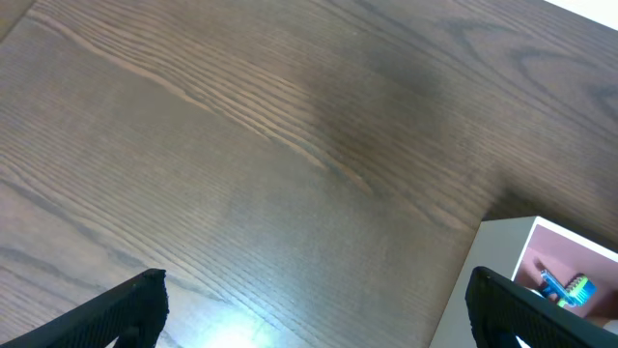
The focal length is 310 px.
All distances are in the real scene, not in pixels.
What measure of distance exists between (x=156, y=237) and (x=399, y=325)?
286 mm

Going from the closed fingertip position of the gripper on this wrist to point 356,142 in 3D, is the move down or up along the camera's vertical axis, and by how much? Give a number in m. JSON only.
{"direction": "up", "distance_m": 0.072}

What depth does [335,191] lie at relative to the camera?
36.7cm

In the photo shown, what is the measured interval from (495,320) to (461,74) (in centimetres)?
39.2

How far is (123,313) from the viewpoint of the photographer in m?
0.078

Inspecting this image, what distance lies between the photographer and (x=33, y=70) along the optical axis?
1.295 feet

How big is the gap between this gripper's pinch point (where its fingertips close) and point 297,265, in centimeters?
26.3

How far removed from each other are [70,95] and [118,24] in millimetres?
111

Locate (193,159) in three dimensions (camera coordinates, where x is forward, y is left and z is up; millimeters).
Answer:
(373, 140, 17)

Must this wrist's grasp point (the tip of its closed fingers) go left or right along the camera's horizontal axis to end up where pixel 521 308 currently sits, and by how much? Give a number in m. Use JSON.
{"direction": "right", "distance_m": 0.047}

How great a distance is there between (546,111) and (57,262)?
60.9 cm

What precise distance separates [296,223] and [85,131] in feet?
0.923

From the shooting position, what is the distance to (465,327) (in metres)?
0.298

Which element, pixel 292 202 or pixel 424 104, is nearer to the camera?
pixel 292 202

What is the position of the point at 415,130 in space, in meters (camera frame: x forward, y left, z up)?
(0.384, -0.128, 0.055)

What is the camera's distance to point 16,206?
360 millimetres

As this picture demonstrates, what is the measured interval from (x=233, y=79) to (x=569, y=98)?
1.406ft

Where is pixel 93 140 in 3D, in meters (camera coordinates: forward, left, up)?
(0.376, 0.264, 0.041)

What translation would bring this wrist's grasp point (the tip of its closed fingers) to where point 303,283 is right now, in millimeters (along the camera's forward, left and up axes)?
(250, 7, -86)

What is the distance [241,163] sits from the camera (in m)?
0.372

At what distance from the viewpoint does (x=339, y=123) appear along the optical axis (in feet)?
1.260

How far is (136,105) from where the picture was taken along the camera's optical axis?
0.386m

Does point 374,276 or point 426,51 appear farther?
point 426,51

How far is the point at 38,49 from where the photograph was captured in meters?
0.401
